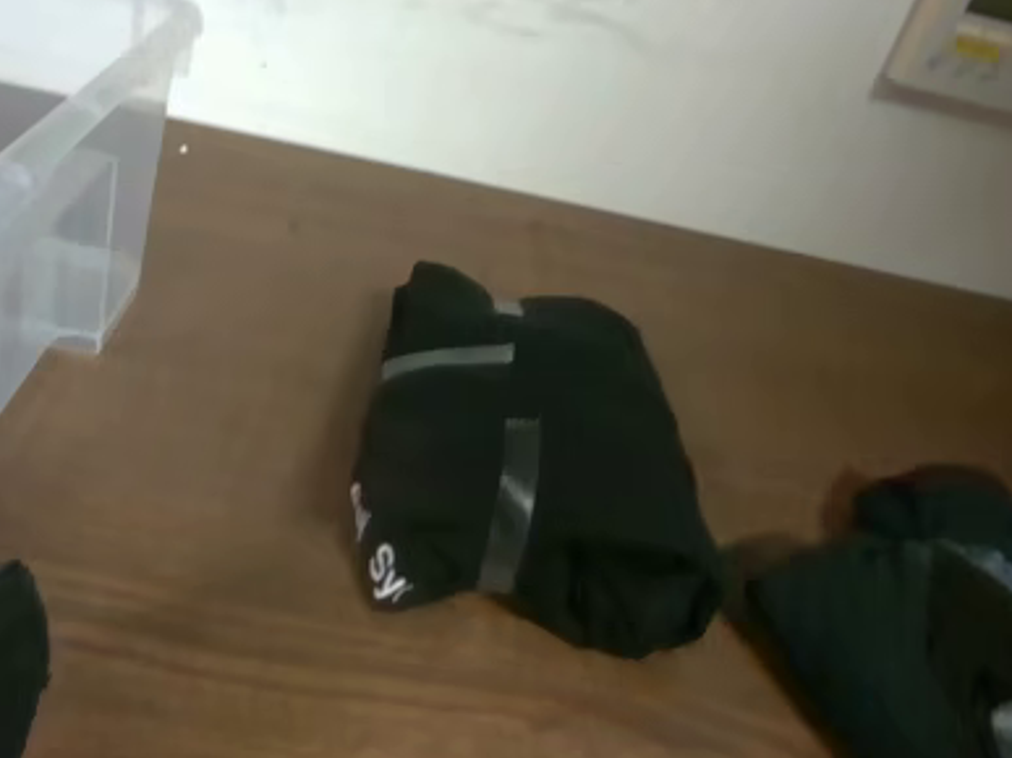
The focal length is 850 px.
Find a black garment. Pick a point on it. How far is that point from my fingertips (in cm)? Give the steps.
Where the fingertips would meet: pixel (445, 606), depth ≈ 9.5 cm
Black garment: pixel (607, 571), depth ≈ 28.6 cm
Forward = object depth − fingertip depth = 28.6 − 9.5 = 19.1 cm
Right of the fingertips ≈ 5.4 cm
Down from the fingertips ≈ 5.8 cm
Total distance = √(forward² + right² + down²) = √(19.1² + 5.4² + 5.8²) = 20.7 cm
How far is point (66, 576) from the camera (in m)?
0.27
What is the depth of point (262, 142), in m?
0.60
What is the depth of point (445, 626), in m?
0.29
